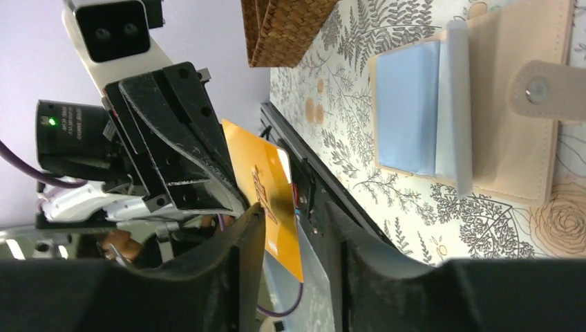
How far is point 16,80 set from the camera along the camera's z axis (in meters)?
0.603

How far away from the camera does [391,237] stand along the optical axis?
28.6 cm

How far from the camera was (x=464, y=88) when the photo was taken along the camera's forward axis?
175 millimetres

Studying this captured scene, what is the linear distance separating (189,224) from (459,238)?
835 mm

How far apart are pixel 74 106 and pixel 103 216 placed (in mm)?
307

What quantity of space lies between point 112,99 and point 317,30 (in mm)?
282

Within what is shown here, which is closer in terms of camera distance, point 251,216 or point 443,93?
point 251,216

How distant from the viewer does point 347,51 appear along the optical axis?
0.332 metres

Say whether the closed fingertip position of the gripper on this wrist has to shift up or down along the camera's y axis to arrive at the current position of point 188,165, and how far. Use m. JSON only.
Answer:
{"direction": "up", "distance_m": 0.021}

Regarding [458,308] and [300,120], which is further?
[300,120]

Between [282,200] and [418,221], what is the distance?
0.156 metres

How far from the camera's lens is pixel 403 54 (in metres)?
0.224

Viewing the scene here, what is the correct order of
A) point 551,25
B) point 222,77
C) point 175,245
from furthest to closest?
point 175,245
point 222,77
point 551,25

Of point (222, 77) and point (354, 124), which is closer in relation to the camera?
point (354, 124)

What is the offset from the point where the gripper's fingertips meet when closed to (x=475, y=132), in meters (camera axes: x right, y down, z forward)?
(0.111, -0.041, 0.034)

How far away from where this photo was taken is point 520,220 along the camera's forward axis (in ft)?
0.544

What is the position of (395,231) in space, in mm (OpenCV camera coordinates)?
(93, 58, 279)

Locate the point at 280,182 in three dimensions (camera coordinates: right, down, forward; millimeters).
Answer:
(-7, 6, 132)

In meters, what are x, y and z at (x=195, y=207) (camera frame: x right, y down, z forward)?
(-0.072, 0.028, 0.216)

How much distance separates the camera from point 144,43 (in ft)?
0.710

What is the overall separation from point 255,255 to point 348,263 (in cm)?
4.8

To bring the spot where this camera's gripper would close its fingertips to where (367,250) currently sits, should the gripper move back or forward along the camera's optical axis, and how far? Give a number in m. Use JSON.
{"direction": "back", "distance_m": 0.065}

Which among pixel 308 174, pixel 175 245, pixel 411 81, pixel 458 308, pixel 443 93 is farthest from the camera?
pixel 175 245

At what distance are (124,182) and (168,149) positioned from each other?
15.1 cm

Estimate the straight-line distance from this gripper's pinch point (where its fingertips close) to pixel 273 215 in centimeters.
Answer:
1.2

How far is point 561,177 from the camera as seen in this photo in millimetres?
144

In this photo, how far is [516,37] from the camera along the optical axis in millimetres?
158
